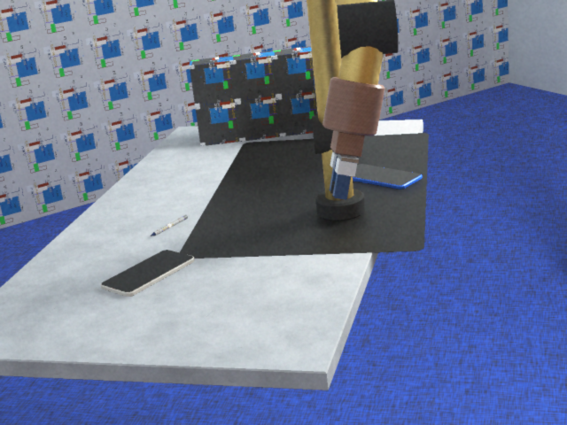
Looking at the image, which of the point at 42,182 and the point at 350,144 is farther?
the point at 42,182

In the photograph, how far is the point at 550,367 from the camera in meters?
2.995

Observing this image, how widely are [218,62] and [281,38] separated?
2.911 meters

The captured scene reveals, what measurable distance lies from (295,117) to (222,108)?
17.3cm

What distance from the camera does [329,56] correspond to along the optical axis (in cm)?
168.1

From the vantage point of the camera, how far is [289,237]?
69.38 inches

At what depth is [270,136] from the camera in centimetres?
233.6

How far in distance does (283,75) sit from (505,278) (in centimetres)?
163.0

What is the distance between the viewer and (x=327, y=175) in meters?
1.803

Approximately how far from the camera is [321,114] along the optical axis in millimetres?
1752

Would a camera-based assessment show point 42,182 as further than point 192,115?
No

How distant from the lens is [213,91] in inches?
90.01

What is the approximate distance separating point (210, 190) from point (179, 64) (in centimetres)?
291.9

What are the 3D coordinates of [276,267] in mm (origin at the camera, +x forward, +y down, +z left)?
(1649, 93, 11)

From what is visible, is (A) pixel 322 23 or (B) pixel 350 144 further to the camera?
(A) pixel 322 23

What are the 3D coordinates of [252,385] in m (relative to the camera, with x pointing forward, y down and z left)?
(1.358, 0.240, 0.044)

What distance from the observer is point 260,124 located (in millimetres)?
2323
